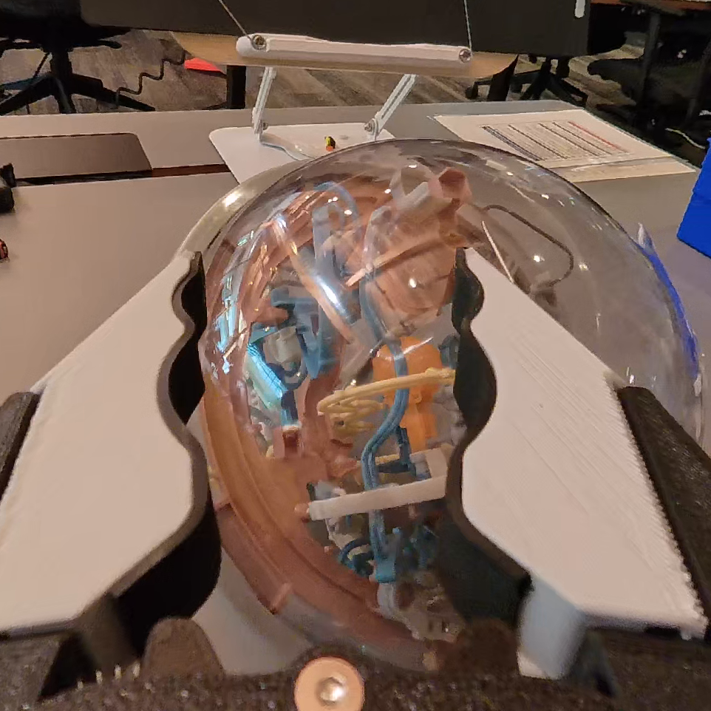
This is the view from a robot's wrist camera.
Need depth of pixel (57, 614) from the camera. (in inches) ~2.5 in
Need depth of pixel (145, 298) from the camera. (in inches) ~4.4 in
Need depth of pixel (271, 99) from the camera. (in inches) ~107.9 in
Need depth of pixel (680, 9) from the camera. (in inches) ~85.4 in
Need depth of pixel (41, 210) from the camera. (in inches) ~19.4 in
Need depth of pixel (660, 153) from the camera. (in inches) ~32.5 in
